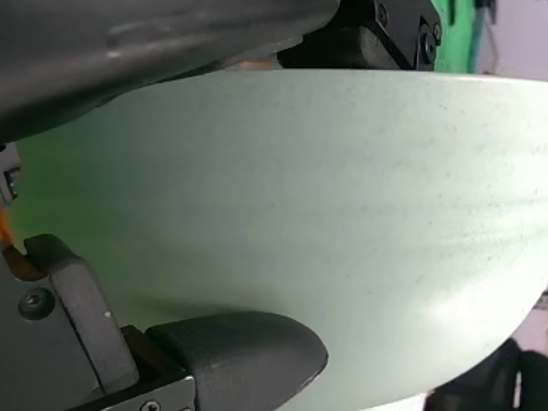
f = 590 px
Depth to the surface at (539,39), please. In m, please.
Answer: Roughly 1.633 metres from the viewpoint.
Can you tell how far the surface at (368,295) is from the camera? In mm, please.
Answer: Its depth is about 97 millimetres.
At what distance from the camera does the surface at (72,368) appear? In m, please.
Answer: 0.074 metres from the camera.
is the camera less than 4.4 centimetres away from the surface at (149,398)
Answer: No
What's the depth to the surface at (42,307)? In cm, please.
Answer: That's 7.2 centimetres.
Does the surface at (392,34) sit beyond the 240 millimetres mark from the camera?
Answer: No
